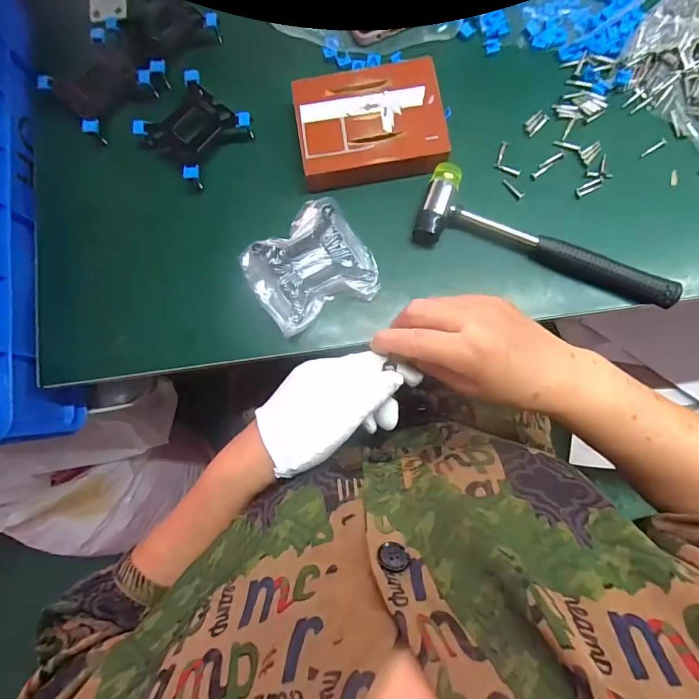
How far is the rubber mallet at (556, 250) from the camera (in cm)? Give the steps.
Opposite edges: (429, 179), (672, 306)
Real size ≈ 25.2 cm
Size in the image = √((672 - 429)² + (306 - 179)²) = 274 px
Focal length ≈ 400 px
Depth = focal length × real size / size in the image = 400 × 25.2 / 274 = 36.8 cm
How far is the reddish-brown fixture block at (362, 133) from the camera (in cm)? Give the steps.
Opposite edges: (298, 139), (444, 113)
Real size ≈ 14.5 cm
Size in the image = √((444 - 298)² + (139 - 113)²) = 148 px
Depth = focal length × real size / size in the image = 400 × 14.5 / 148 = 39.2 cm
